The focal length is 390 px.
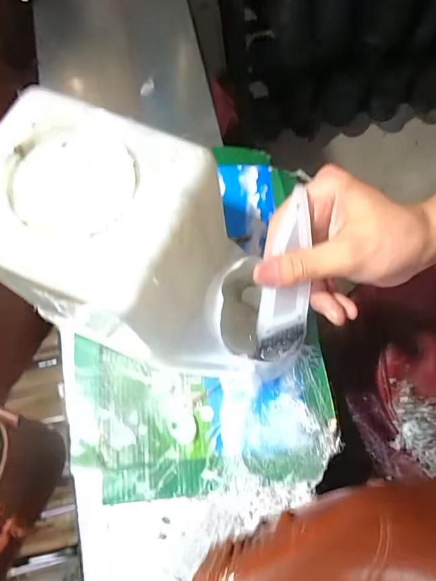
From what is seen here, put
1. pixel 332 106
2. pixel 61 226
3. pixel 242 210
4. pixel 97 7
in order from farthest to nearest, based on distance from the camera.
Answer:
pixel 332 106, pixel 97 7, pixel 242 210, pixel 61 226

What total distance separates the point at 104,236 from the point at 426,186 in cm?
147.3

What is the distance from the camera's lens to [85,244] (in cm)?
25.6

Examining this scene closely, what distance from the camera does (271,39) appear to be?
109.6 centimetres

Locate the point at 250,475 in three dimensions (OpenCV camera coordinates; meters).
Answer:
(0.030, 0.169, 0.331)

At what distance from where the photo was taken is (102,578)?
320 mm

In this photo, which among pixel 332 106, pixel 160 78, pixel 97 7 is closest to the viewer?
pixel 97 7

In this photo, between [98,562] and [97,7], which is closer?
[98,562]

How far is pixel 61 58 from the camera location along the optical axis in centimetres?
94.0

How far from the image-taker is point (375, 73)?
1.147 meters

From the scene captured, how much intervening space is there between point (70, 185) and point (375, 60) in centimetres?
113.6

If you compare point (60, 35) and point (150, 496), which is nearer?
point (150, 496)

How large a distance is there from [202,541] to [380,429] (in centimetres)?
25.6

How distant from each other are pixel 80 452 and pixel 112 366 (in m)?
0.083

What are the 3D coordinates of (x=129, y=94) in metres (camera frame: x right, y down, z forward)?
(-0.209, -0.469, 1.054)

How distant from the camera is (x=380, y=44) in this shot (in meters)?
1.066

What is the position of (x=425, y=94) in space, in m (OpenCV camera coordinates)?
(0.646, -0.590, 1.221)

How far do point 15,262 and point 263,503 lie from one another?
0.276 meters

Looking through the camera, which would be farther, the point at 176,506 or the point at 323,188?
the point at 176,506

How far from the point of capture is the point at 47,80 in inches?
37.91

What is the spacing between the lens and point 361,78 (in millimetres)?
1162

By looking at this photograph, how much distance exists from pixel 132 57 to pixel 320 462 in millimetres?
981

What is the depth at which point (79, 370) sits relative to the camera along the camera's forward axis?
1.235ft
